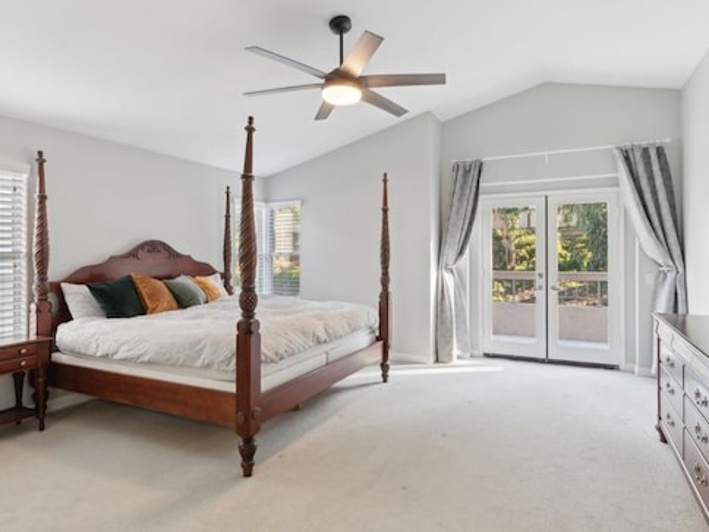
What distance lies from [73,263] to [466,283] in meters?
4.04

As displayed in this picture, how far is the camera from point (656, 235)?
14.1ft

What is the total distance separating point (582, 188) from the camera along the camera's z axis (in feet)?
15.8

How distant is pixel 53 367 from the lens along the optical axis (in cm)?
377

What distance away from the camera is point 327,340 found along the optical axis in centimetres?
368

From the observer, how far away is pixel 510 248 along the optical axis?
17.3 ft

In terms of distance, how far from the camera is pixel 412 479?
8.71ft

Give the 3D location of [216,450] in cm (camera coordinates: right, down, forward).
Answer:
(-92, 124, 314)

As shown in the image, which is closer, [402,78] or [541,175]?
[402,78]

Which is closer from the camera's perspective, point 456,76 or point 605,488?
point 605,488

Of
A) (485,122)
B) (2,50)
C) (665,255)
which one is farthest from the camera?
(485,122)

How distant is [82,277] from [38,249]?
20.4 inches

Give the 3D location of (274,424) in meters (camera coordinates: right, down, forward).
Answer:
(-0.60, 1.21, 3.56)

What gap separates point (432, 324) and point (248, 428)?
9.63 ft

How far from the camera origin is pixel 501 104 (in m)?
5.19

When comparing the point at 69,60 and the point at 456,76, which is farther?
the point at 456,76

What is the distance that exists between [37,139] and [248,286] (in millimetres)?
2547

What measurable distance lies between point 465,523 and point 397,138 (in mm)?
4246

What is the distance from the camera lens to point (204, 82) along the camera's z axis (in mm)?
3731

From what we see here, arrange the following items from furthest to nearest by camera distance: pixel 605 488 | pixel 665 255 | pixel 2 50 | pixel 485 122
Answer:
pixel 485 122, pixel 665 255, pixel 2 50, pixel 605 488

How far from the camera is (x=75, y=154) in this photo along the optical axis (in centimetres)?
423

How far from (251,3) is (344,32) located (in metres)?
0.69

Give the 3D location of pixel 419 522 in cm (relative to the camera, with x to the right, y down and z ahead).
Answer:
(33, 128, 226)
